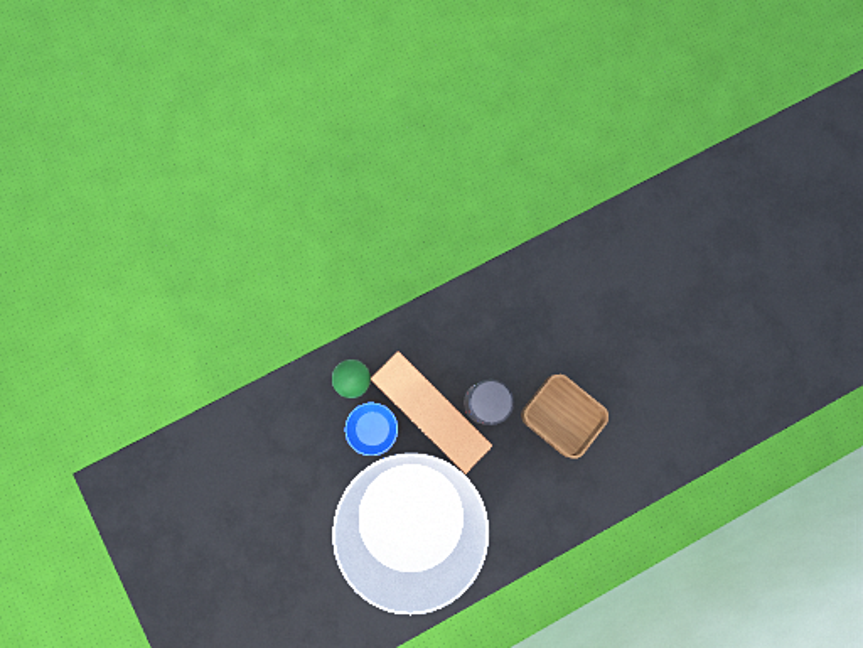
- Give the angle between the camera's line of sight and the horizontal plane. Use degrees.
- ~82 degrees
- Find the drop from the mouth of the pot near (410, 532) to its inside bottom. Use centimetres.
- ~15.2 centimetres
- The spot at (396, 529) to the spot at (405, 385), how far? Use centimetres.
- ~25.1 centimetres
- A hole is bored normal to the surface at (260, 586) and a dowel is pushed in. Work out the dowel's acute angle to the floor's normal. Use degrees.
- ~0 degrees
